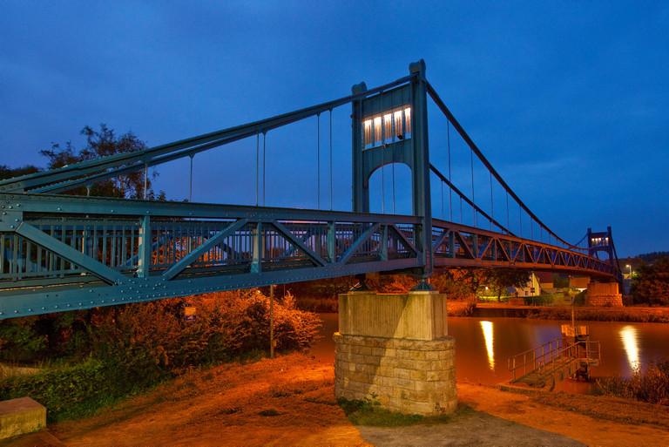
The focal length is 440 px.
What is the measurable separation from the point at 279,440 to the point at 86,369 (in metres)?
7.40

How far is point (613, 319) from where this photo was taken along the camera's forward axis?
4091 centimetres

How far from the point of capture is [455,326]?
39688mm

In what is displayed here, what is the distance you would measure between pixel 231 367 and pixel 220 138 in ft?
40.3

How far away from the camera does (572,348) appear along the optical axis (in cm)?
2138

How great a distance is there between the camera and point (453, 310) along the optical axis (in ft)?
156

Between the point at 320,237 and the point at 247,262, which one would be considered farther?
the point at 320,237

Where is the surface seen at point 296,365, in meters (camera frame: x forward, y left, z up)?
(18.61, 1.59, -5.97)

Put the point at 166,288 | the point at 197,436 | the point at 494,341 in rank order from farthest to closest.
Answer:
the point at 494,341 → the point at 197,436 → the point at 166,288

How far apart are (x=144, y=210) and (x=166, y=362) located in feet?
36.2

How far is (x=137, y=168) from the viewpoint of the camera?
285 inches

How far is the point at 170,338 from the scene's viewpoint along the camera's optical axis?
1575 centimetres

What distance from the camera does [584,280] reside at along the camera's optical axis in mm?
67625

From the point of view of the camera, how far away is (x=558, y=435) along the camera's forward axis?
8.66 m

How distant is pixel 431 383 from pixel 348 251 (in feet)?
12.5

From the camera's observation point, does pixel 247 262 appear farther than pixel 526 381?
No

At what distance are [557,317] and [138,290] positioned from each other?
4487cm

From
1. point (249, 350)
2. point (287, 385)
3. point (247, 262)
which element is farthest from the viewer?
point (249, 350)

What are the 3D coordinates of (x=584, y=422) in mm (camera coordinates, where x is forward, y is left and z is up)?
(9578, -5404, -4300)

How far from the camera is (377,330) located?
445 inches

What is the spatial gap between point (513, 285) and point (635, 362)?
124 ft

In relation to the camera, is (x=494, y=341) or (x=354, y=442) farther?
(x=494, y=341)

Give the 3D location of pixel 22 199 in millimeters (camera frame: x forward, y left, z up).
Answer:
(4730, 3340, 261)
